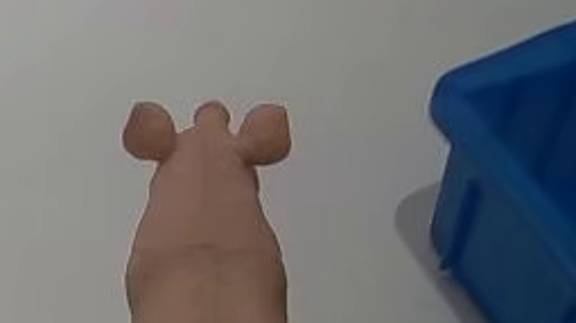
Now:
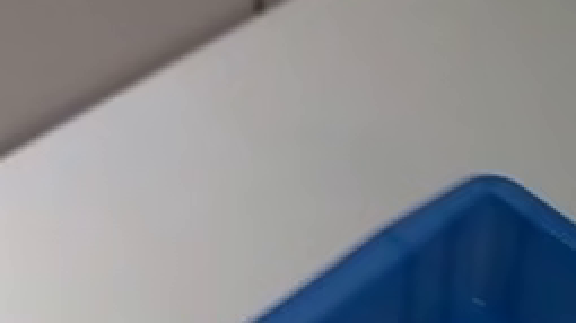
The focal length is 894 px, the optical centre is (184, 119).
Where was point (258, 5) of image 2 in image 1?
out of view
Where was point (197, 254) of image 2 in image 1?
[461, 4]
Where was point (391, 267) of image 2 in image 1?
out of view
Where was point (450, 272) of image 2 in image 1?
out of view
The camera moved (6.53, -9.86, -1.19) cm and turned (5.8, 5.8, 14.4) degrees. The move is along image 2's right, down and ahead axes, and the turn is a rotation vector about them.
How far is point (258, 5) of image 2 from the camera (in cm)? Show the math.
Same point in image 1: out of view, so can't triangulate
Depth ≈ 56.9 cm
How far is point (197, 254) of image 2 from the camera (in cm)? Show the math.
Same point in image 1: (461, 4)
Lens distortion: small
With the camera's turn undone = (461, 4) rotated by (-5.8, -5.8, -14.4) degrees = (338, 44)
Parallax in y = 44 - 254 = -210 px
Pixels from centre = 44 - 119 = -75 px
Depth = (focal length × move down - pixels from centre × move ahead) / parallax = (894 × (-9.86) - (-75) × (-1.19)) / (-210) = (-8814.84 - 89.25) / (-210) = -8904.09 / (-210) = 42.4 cm
